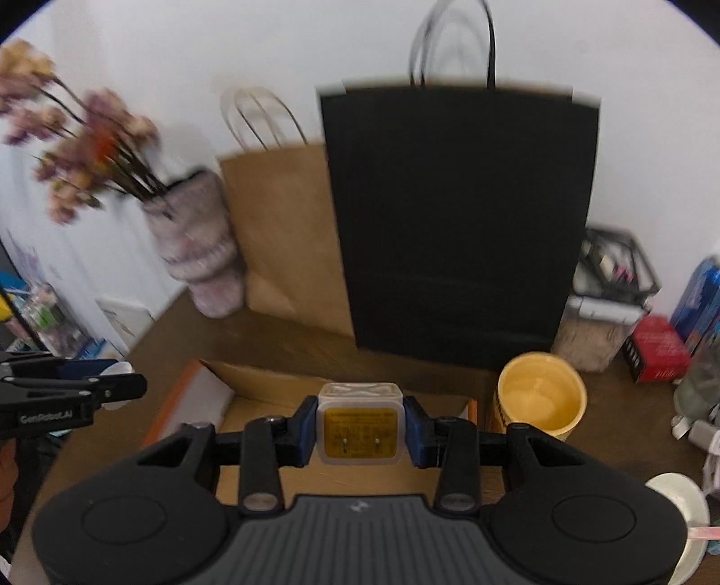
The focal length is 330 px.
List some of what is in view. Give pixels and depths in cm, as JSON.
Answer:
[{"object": "white plug adapter", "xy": [359, 425], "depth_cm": 12.3}, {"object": "yellow mug", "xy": [540, 396], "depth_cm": 32.3}]

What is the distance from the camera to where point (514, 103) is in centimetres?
20.3

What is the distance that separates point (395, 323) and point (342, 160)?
20.4cm

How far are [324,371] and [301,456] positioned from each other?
34.7cm

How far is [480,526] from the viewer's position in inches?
1.91

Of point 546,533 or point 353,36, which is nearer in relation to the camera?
point 546,533

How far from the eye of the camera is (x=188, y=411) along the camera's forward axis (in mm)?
355

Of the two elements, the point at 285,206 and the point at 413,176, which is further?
the point at 285,206

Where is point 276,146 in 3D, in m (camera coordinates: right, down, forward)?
(-0.106, -0.220, 0.365)

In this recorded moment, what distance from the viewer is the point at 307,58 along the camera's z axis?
12.08 inches

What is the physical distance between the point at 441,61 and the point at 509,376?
343 mm

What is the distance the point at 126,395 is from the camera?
16.7cm

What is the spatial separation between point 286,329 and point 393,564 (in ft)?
1.582

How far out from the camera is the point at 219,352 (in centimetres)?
49.1

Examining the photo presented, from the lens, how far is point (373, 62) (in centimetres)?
29.4

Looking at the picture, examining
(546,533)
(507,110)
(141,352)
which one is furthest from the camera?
(141,352)

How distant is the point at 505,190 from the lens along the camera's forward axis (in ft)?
0.839

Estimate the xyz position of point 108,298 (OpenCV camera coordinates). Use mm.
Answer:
(-918, -96, 958)
